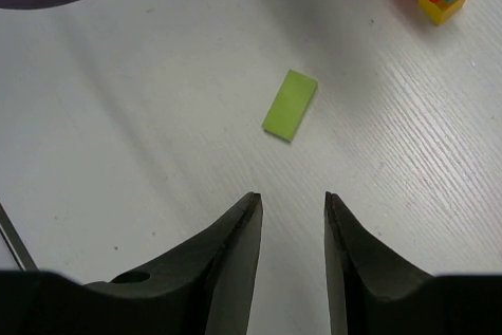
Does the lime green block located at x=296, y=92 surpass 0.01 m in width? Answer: Yes
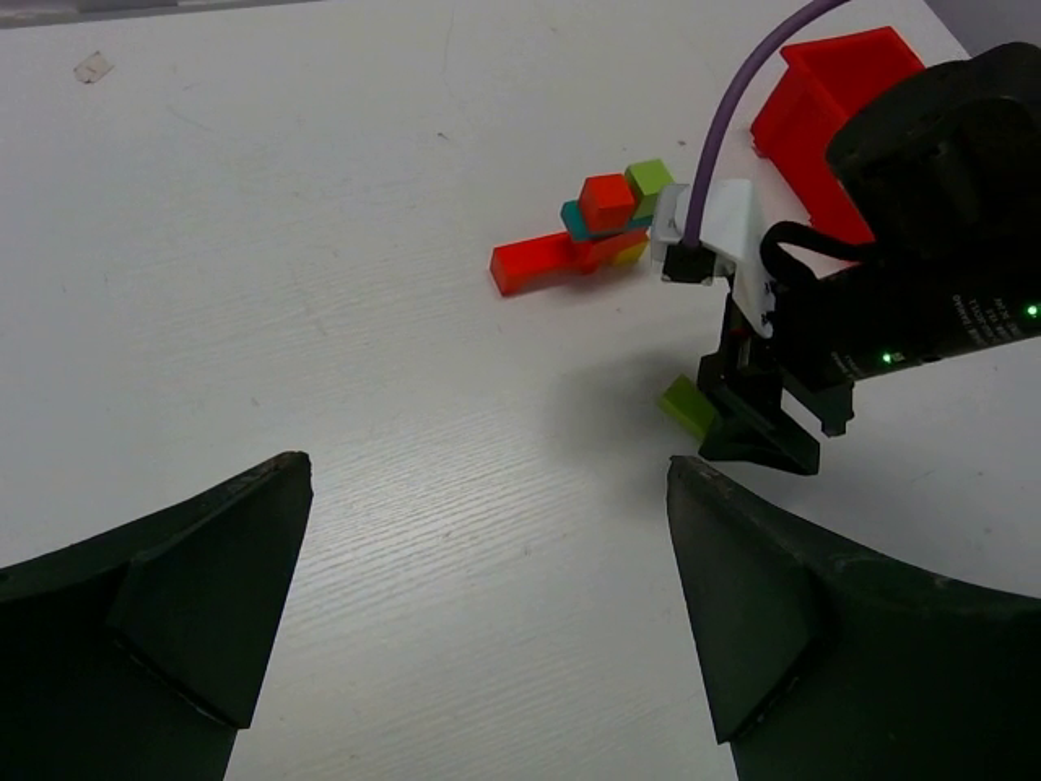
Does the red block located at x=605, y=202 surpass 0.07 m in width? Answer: No
